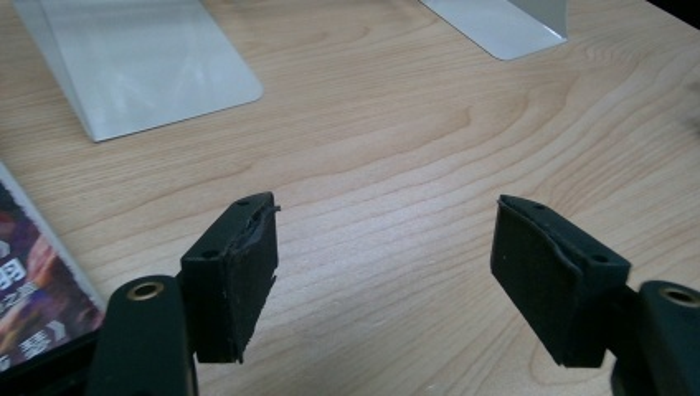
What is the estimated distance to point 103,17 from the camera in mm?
210

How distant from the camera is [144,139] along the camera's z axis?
16.3cm

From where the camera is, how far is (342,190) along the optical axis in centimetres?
16.3

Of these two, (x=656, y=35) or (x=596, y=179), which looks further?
(x=656, y=35)

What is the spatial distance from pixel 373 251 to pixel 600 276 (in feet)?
0.29

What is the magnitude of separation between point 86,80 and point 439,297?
0.20m

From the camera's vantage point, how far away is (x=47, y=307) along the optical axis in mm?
102

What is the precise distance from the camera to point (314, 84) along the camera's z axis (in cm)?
20.6

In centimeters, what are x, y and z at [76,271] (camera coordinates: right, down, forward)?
(-8.3, 2.2, 10.8)

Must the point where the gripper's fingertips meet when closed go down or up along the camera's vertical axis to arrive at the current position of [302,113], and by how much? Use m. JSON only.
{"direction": "up", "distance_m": 0.053}

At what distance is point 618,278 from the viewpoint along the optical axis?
0.215 feet

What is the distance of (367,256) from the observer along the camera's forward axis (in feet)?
0.48

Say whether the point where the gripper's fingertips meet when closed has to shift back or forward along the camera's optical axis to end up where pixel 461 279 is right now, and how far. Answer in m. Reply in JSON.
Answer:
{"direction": "forward", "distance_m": 0.032}

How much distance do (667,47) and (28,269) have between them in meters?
0.46

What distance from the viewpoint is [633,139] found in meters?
0.23

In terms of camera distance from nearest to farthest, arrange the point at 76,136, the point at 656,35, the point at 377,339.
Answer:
the point at 377,339
the point at 76,136
the point at 656,35

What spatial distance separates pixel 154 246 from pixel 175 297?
81mm

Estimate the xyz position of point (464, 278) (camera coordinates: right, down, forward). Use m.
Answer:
(0.047, 0.033, 0.146)

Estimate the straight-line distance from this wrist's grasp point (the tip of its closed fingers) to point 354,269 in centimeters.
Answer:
3.5

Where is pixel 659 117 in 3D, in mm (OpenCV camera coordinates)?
(213, -56, 245)

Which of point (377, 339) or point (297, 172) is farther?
point (297, 172)

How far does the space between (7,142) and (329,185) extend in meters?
0.14

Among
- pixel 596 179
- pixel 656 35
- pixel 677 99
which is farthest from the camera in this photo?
pixel 656 35

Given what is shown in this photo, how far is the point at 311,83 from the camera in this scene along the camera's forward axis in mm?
206

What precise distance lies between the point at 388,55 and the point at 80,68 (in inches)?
6.90

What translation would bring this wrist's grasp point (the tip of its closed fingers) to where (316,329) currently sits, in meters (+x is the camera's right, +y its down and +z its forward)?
(-0.021, 0.038, 0.011)

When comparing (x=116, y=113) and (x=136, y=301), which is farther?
(x=116, y=113)
